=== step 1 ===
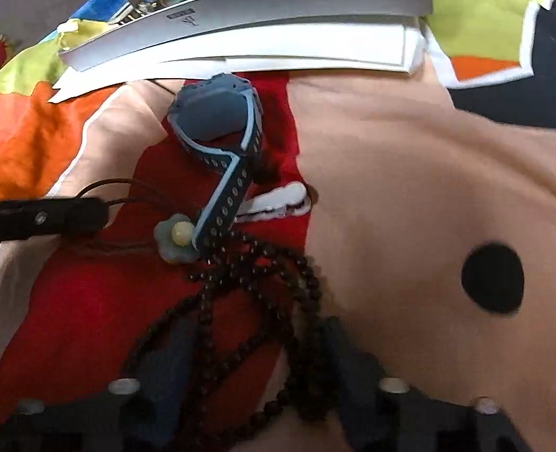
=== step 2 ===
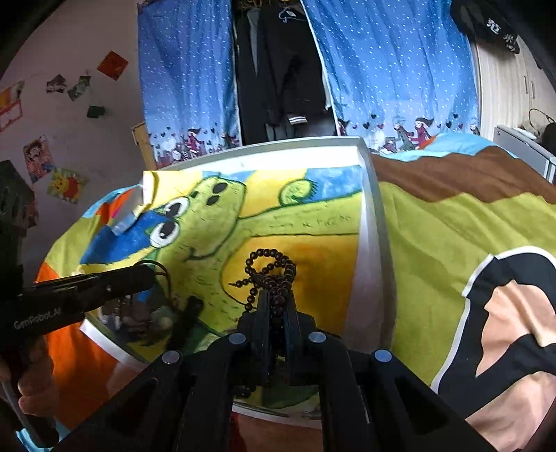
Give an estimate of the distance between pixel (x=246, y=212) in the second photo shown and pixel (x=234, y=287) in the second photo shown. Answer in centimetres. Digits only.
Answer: 8.6
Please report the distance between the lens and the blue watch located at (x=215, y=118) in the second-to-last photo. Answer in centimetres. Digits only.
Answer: 18.8
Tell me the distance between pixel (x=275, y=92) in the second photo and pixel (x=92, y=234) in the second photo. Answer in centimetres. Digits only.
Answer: 81.8
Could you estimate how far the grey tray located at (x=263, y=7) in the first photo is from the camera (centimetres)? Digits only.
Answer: 17.0
